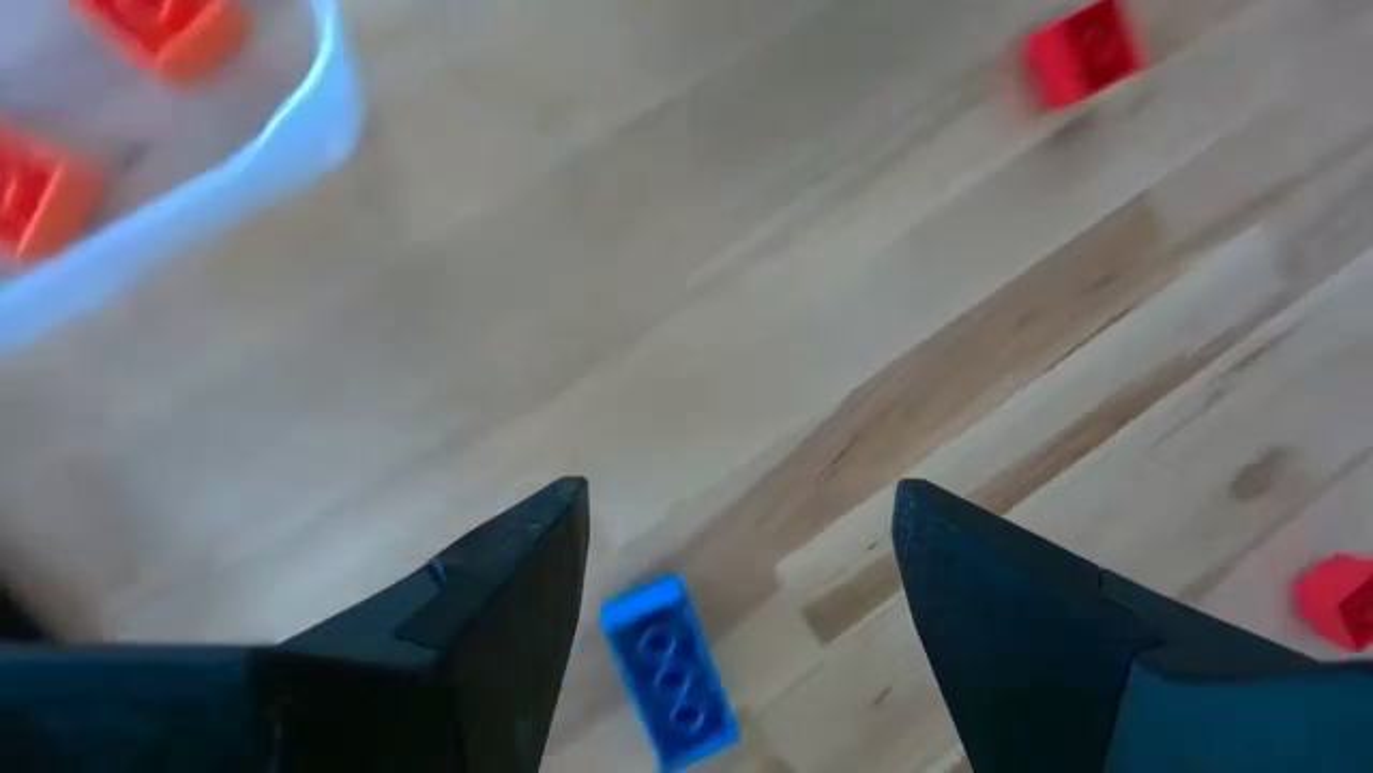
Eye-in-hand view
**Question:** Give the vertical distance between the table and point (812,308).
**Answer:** 0.0 cm

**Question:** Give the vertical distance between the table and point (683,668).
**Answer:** 1.9 cm

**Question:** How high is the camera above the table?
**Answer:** 26.0 cm

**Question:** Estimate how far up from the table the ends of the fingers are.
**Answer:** 15.7 cm

